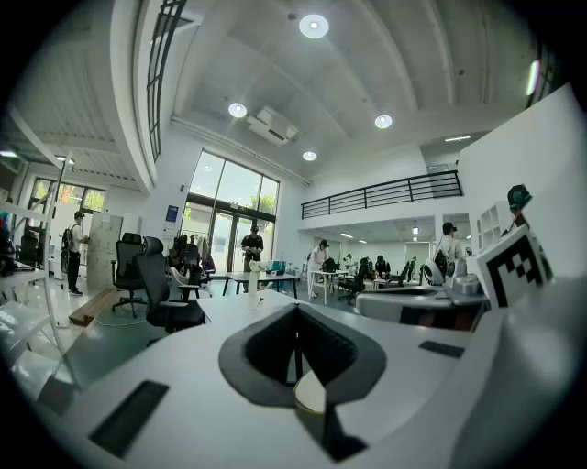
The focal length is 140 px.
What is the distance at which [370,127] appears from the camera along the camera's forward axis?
364.7cm

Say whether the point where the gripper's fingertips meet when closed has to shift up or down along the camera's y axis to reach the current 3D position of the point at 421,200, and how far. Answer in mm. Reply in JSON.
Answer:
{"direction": "up", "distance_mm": 1039}

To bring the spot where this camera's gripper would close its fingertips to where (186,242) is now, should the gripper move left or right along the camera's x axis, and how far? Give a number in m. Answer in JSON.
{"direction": "left", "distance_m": 2.945}

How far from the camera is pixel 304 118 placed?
388.6cm

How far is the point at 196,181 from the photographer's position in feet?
12.174

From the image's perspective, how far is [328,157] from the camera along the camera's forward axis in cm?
552.4

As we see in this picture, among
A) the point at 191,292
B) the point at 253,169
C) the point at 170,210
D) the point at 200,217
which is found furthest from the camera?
the point at 253,169

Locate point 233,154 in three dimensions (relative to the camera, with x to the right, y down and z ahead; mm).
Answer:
(-2137, -2894, 4277)

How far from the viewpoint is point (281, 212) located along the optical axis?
18.345 ft

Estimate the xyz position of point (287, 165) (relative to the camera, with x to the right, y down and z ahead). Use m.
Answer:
(-0.266, -3.052, 5.608)

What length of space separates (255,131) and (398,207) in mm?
5076

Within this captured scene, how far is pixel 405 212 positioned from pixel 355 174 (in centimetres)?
230.8

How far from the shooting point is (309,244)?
6476 millimetres

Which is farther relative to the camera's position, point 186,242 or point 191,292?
point 186,242

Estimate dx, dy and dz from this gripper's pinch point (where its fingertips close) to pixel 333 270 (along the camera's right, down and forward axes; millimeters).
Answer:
(929, 778, 3037)

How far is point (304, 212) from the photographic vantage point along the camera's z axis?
6.083 metres

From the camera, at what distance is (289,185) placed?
597.2 cm

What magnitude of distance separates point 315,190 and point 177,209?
202.98 inches

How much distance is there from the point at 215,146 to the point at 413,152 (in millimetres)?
6542

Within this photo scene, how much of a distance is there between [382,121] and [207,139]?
525.9cm

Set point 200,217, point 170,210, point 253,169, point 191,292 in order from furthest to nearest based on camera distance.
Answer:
point 253,169, point 200,217, point 170,210, point 191,292

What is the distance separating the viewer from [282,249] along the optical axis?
5486 millimetres

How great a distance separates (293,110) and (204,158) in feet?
11.053

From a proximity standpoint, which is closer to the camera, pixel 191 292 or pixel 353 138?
pixel 191 292

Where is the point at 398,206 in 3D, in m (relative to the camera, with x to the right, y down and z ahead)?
(3.043, -0.847, 3.422)

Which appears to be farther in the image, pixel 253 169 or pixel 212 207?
pixel 253 169

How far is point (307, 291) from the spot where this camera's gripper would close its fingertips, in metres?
4.150
